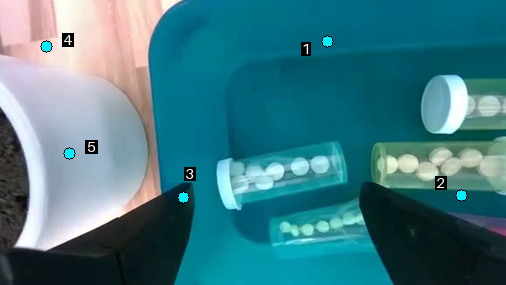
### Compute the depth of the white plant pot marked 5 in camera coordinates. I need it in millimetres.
about 114 millimetres

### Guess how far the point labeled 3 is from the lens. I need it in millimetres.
about 95 millimetres

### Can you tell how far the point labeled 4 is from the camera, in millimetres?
about 168 millimetres

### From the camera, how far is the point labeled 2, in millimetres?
about 139 millimetres

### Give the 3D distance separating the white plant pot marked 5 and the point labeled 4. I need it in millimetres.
about 95 millimetres

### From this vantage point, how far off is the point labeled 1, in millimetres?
about 133 millimetres

